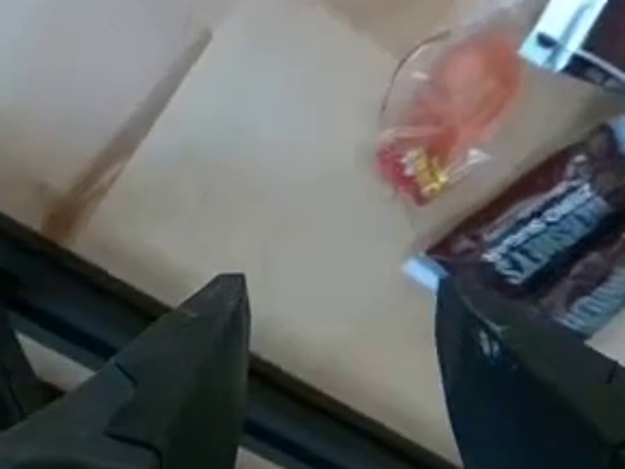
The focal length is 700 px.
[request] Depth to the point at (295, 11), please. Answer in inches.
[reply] 6.7 inches or so.
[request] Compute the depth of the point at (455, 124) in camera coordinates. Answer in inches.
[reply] 7.4 inches.
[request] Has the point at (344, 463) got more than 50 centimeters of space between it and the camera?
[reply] no
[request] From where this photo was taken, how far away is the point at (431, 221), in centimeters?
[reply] The point at (431, 221) sits about 20.4 centimeters away.
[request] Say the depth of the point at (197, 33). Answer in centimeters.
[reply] It's roughly 17.5 centimeters from the lens.
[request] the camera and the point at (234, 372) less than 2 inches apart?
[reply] no
